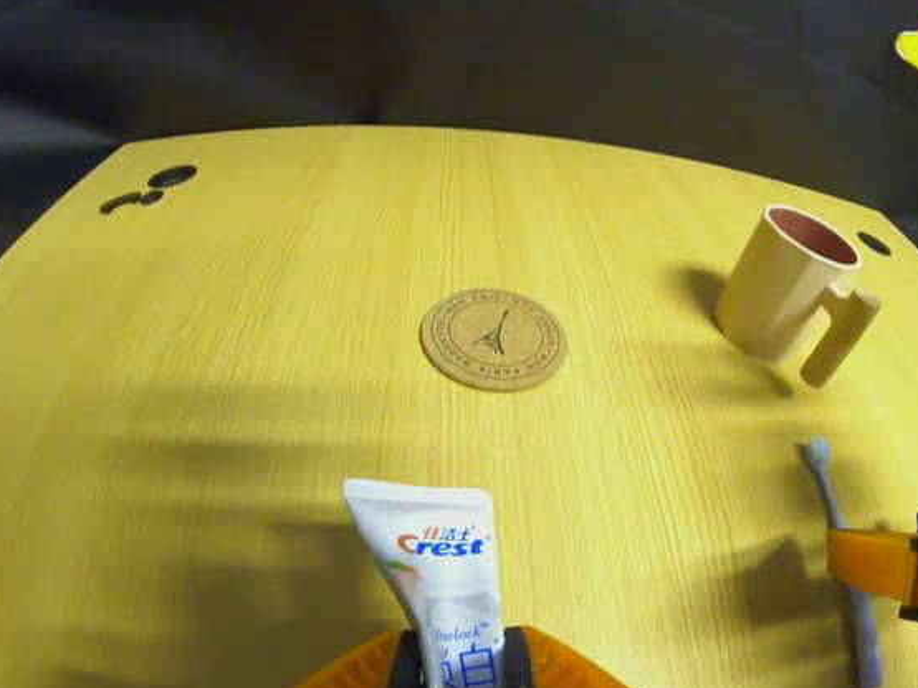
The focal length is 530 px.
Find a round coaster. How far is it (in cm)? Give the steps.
Position in the image: (492, 333)
Endpoints: (422, 339), (564, 339)
Size in pixels = 564 − 422 = 142 px
Physical size ≈ 9.2 cm
Depth = focal length × physical size ÷ size in pixels = 530 × 9.2 ÷ 142 = 34.3 cm
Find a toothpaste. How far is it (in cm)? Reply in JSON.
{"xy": [425, 528], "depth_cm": 13.2}
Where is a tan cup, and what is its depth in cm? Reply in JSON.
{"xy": [793, 275], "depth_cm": 28.5}
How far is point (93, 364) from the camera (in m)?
0.284
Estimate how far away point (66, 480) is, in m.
0.231
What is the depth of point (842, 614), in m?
0.220
